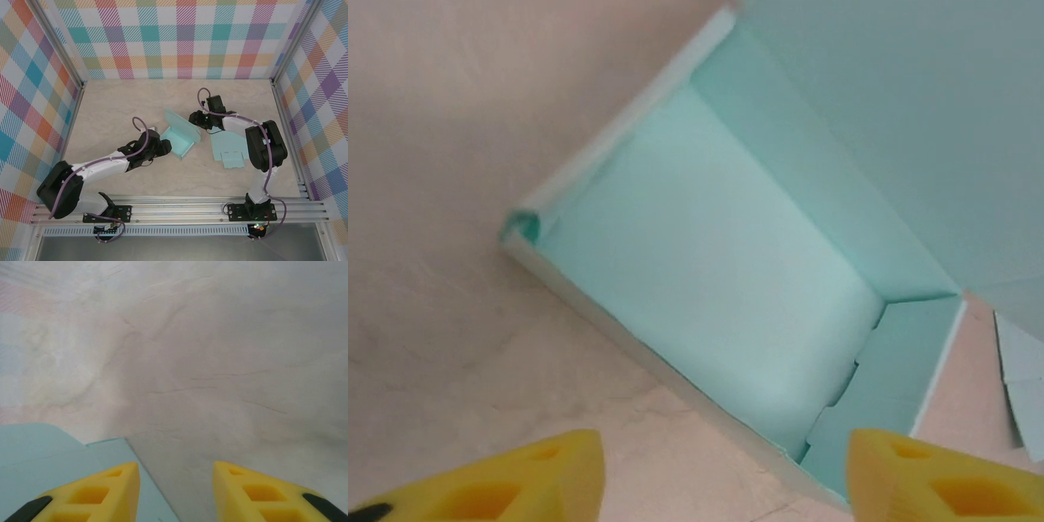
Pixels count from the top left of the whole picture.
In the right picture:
Should the TCP slide left or right to align with the lid @ (940, 110)?
right
Tell me the distance from the camera to the lid @ (940, 110). Measure in m. Just the number.
0.142
